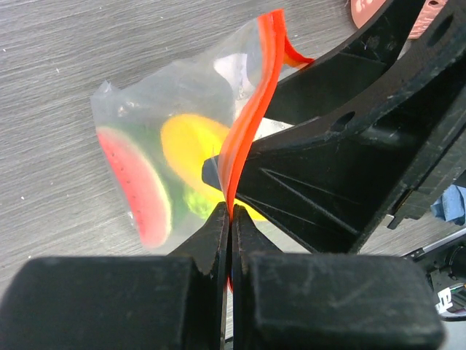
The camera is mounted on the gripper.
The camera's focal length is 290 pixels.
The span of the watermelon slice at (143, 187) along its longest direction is 15 centimeters.
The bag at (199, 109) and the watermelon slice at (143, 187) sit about 12 centimeters from each other.
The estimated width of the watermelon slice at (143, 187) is 5 centimeters.
